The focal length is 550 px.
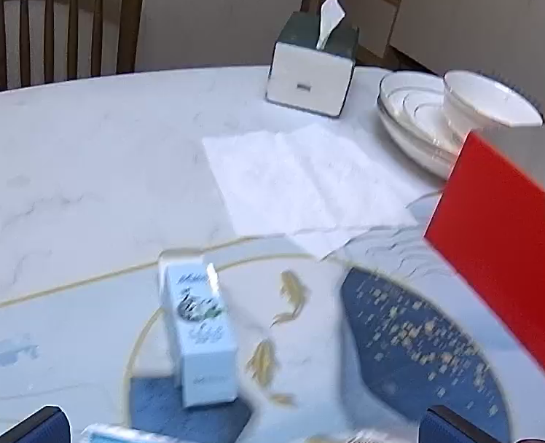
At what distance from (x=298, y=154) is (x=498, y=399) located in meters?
0.283

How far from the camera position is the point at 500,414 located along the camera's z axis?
1.057ft

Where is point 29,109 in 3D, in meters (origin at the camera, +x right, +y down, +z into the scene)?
(-0.242, -0.118, 0.505)

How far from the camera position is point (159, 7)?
1.201 m

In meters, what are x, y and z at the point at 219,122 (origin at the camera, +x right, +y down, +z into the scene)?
(-0.052, -0.100, 0.543)

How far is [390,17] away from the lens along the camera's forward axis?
2.686 metres

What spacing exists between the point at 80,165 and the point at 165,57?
3.051 feet

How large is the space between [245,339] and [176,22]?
109.5 centimetres

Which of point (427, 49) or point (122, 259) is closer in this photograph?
point (122, 259)

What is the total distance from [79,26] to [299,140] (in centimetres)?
78.1

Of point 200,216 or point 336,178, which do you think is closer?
point 200,216

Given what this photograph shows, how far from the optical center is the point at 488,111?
1.822ft

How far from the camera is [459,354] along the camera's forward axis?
358 mm

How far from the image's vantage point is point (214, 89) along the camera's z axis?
1.971 feet

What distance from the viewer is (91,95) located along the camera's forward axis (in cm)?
54.3

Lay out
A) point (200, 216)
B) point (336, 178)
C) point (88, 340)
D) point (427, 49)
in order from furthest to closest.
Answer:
point (427, 49) → point (336, 178) → point (200, 216) → point (88, 340)

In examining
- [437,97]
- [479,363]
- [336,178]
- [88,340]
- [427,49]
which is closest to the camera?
[88,340]

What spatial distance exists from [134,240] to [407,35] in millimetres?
2532

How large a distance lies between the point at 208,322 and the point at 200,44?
3.782 feet

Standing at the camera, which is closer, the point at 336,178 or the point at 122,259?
the point at 122,259

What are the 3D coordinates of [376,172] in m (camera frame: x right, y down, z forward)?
(0.100, -0.048, 0.520)

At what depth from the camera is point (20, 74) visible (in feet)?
3.583

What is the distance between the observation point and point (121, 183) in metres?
0.435
